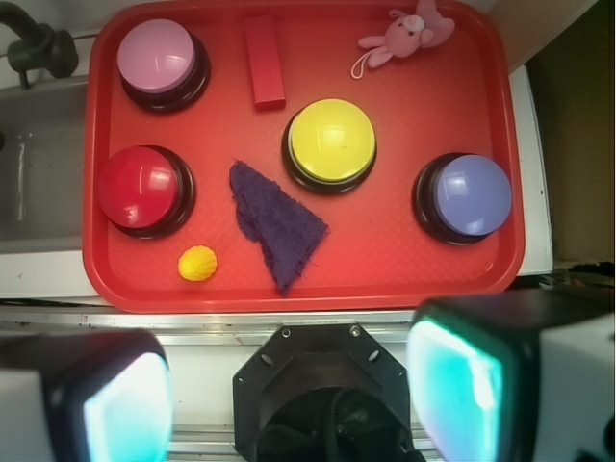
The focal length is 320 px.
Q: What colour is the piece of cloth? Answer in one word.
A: Purple
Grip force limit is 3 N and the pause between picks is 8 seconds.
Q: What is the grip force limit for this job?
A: 3 N
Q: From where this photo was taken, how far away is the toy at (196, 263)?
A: 10.4 in or so.
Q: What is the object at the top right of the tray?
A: It is a small pink plush toy with a loop of string.
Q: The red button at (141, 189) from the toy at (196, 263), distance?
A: Best guess: 3.1 in.
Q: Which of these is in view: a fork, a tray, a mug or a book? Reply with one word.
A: Tray
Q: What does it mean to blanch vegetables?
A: Boil briefly, then cool quickly
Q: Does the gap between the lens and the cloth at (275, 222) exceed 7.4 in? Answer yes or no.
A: yes
